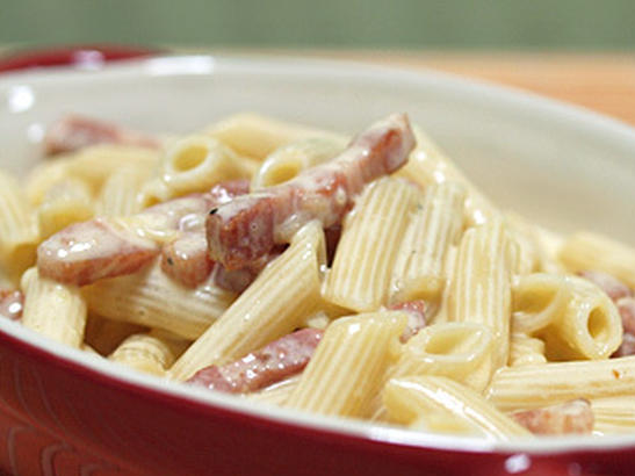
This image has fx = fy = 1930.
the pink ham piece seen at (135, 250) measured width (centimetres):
1.0
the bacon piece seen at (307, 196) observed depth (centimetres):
37.0
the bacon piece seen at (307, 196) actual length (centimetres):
4.4
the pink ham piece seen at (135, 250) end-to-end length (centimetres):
4.3
